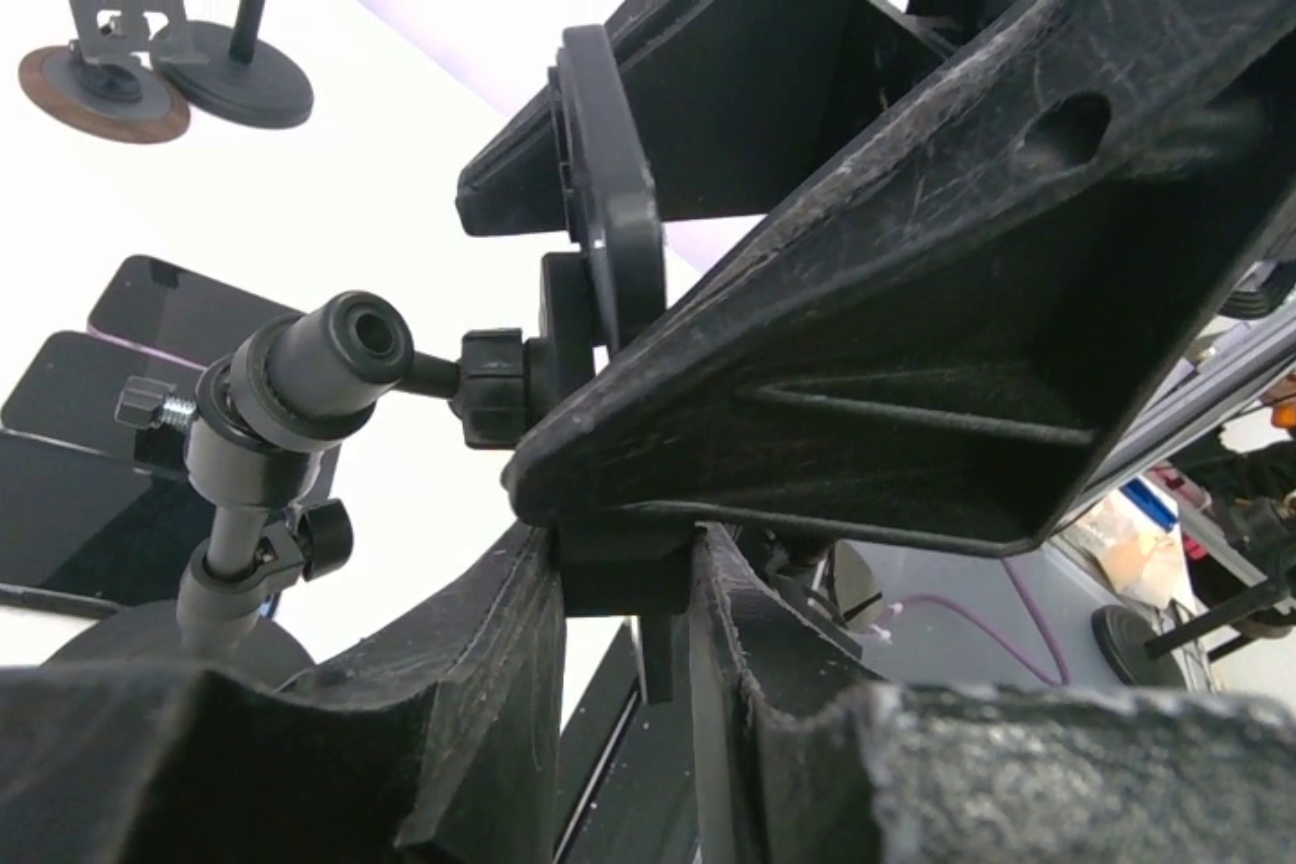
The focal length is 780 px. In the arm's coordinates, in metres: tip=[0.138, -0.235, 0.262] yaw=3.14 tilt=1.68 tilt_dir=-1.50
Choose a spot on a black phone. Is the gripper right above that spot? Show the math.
Black phone: pixel (29, 522)
Spot straight below the gripper: below the picture
Gap right in the picture ~ -0.155 m
Gap up in the picture ~ 0.113 m
Picture right, in the arm's axes = (cos(yaw), sin(yaw)) = (cos(3.14), sin(3.14)) = (-1.000, 0.002)
Picture up, in the arm's axes = (-sin(yaw), cos(yaw)) = (-0.002, -1.000)
Move = gap right * picture right + gap up * picture up = -0.155 * (-1.000, 0.002) + 0.113 * (-0.002, -1.000) = (0.155, -0.113) m
Goal = tip + move = (0.138, -0.235) + (0.155, -0.113) = (0.293, -0.348) m
Distance to move = sqrt(0.155**2 + (-0.113)**2) = 0.192 m
Lined up (within 0.02 m)? 0.192 >= 0.02, so no
